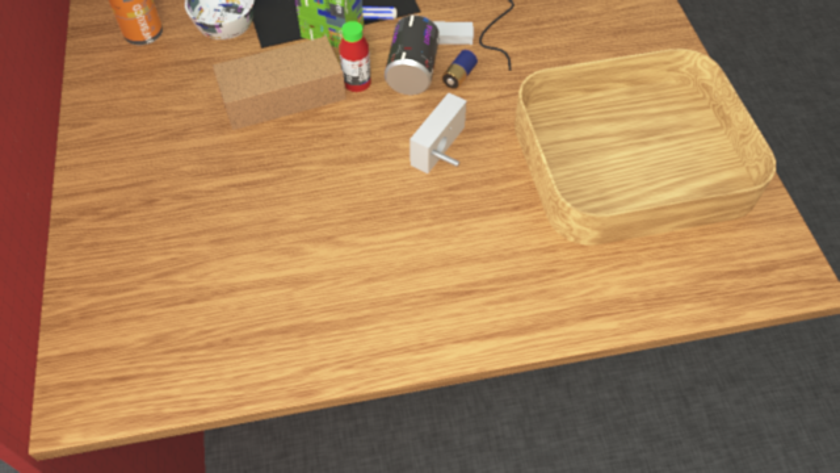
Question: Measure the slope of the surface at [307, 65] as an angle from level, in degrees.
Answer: 0 deg

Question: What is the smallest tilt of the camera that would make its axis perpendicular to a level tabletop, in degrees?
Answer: 34 deg

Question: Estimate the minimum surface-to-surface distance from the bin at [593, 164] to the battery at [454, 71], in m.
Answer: 0.101 metres

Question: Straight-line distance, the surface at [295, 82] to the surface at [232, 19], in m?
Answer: 0.251 metres

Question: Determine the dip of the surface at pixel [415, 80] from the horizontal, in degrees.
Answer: 90 deg

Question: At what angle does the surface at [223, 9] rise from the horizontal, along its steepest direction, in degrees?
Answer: 2 deg

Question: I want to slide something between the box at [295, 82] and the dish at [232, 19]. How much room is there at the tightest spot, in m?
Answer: 0.104 metres

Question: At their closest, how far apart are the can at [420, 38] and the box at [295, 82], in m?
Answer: 0.063 metres

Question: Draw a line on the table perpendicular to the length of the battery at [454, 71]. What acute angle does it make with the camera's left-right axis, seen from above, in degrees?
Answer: 30 deg

